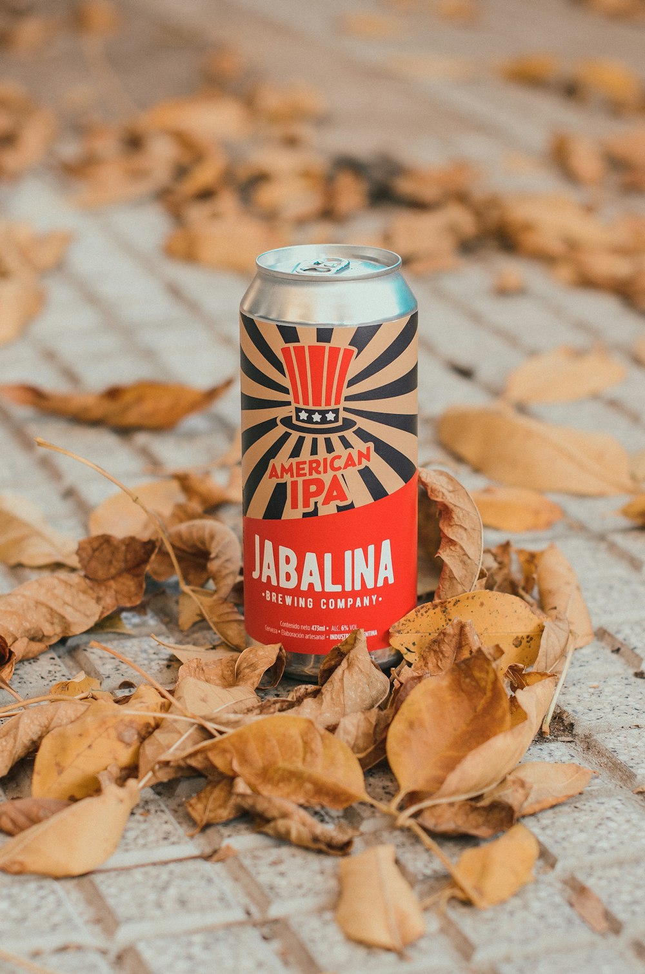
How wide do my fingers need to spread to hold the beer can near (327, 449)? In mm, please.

61mm.

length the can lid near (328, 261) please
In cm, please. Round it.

5cm.

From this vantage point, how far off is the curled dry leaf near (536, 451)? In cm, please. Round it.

83cm.

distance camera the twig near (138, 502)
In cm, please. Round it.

69cm.

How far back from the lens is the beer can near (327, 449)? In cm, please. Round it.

63cm.

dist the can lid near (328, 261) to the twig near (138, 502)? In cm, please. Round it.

12cm.

